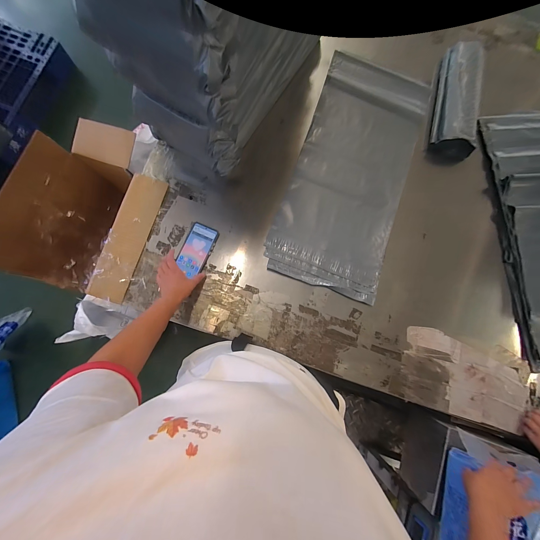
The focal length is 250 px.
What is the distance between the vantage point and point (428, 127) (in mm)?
847

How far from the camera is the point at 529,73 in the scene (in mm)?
931

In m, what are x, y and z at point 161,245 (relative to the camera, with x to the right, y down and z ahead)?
(-0.306, -0.066, 0.724)

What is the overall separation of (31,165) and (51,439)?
802 mm

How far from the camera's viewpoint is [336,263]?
751 millimetres

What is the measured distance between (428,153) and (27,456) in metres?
1.087

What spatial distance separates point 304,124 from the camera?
2.690ft

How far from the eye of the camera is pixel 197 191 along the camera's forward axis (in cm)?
76.4

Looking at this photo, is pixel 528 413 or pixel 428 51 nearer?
pixel 528 413

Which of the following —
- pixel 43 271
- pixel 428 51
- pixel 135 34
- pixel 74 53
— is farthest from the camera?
pixel 74 53

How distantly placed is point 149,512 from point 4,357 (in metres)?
1.768

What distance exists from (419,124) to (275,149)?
51.1cm

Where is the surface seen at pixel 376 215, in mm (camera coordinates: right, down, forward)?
(323, -163, 780)

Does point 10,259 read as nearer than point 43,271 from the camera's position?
Yes

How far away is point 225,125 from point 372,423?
43.88 inches

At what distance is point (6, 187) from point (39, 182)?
0.084 metres

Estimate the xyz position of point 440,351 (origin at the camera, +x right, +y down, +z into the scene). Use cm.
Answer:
(49.1, 23.7, 73.1)

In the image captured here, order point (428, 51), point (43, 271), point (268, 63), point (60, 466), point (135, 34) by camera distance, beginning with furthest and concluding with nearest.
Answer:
1. point (428, 51)
2. point (43, 271)
3. point (268, 63)
4. point (135, 34)
5. point (60, 466)

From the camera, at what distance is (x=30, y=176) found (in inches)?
27.58

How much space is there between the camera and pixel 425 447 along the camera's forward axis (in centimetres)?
67.9

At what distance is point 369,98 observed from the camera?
2.790ft

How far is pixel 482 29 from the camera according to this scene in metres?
0.976

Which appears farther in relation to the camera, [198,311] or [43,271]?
[43,271]
